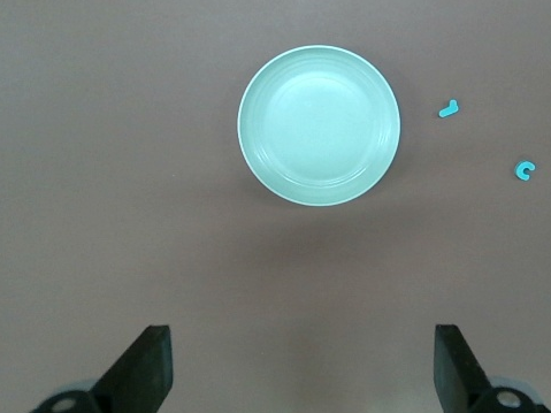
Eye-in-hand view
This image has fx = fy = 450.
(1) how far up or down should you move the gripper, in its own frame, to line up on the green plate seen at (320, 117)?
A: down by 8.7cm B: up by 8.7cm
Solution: B: up by 8.7cm
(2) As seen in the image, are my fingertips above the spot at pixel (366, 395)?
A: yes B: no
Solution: A: yes
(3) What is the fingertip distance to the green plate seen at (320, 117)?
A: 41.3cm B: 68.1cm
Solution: A: 41.3cm
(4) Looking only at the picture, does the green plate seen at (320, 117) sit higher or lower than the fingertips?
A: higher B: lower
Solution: A: higher
